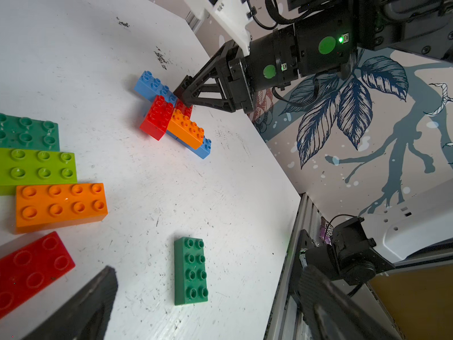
Left or right of the gripper: the lime brick at column 4, row 168?
Answer: Left.
How far would the fingers have to move in a straight line to touch the dark green brick at column 191, row 284 in centimeters? Roughly is fine.
Answer: 13 cm.
How far should the fingers shift up or down, in the wrist frame, to be in line with the lime brick at column 4, row 168 in centimeters? Roughly is fine.
Answer: 2 cm up.
Left or right of the gripper: the orange brick at column 59, row 206?
Answer: Left.
